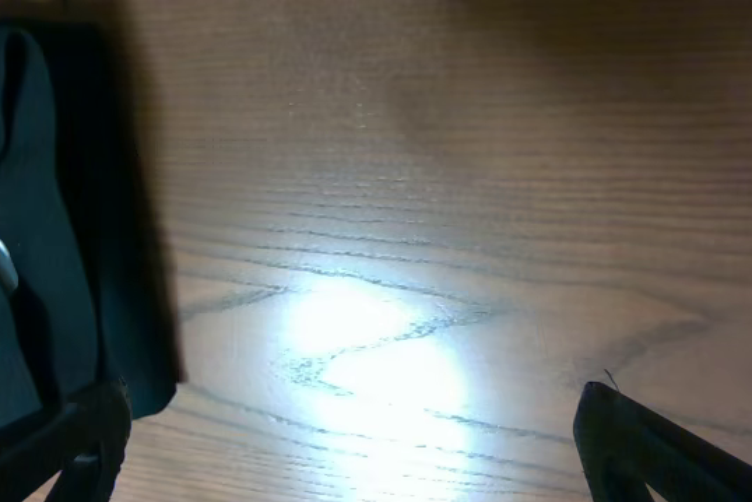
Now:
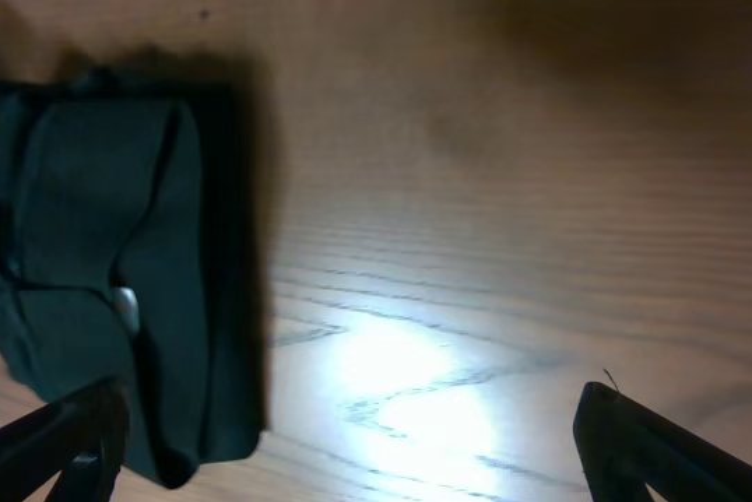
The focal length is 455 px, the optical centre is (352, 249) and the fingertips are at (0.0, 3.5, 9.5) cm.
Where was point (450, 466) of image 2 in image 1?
[401, 421]
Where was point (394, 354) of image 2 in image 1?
[337, 311]
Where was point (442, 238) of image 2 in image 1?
[381, 192]
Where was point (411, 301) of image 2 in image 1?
[352, 257]
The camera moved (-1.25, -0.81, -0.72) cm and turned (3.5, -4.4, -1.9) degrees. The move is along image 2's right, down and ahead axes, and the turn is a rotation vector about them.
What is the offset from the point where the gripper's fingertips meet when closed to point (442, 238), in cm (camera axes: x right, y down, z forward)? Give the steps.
Same point in image 1: (381, 192)
Lens distortion: small
With the camera's turn undone = (381, 192) rotated by (-3.5, 4.4, 1.9) degrees = (417, 221)
Shift in x = 417 - 442 = -25 px
Pixels from centre = 417 - 352 = 65 px
Depth = (focal length × move right - pixels from centre × move ahead) / shift = (455 × (-1.25) - 65 × (-0.72)) / (-25) = (-568.75 - (-46.8)) / (-25) = -521.95 / (-25) = 20.9 cm
Right of the camera = (x - centre x) × depth / focal length = (442 - 352) × 20.9 / 455 = 4.1 cm
Down from the camera = (y - centre y) × depth / focal length = (238 - 249) × 20.9 / 455 = -0.5 cm
From the fingertips = (right, down, depth) - fingertips = (4.1, -0.5, 20.9) - (0.0, 3.5, 9.5) = (4.1, -4.0, 11.4) cm
Between the fingers? no
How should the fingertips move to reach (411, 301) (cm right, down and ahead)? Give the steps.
Same point in image 1: (352, 257)
Lens distortion: small
With the camera's turn undone = (352, 257) rotated by (-3.5, 4.4, 1.9) degrees = (386, 286)
Shift in x = 386 - 411 = -25 px
Pixels from centre = 386 - 352 = 34 px
Depth = (focal length × move right - pixels from centre × move ahead) / shift = (455 × (-1.25) - 34 × (-0.72)) / (-25) = (-568.75 - (-24.48)) / (-25) = -544.27 / (-25) = 21.8 cm
Right of the camera = (x - centre x) × depth / focal length = (411 - 352) × 21.8 / 455 = 2.8 cm
Down from the camera = (y - centre y) × depth / focal length = (301 - 249) × 21.8 / 455 = 2.5 cm
From the fingertips = (right, down, depth) - fingertips = (2.8, 2.5, 21.8) - (0.0, 3.5, 9.5) = (2.8, -1.0, 12.3) cm
Between the fingers? no
